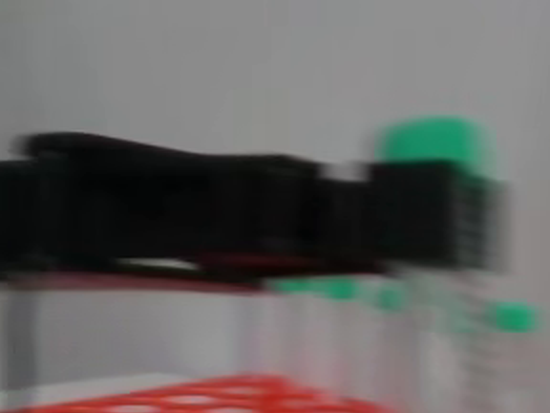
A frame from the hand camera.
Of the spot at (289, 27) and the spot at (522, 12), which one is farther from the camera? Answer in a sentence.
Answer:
The spot at (289, 27) is further away.
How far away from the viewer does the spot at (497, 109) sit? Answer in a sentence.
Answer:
It's roughly 632 mm from the lens.
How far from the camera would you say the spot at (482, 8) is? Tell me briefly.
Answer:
About 638 mm.
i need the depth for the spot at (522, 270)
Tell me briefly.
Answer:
Around 621 mm.
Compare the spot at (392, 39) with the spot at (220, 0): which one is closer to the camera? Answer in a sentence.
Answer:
The spot at (392, 39) is the nearer one.
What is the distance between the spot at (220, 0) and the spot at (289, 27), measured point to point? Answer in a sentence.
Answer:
It comes to 76 mm.
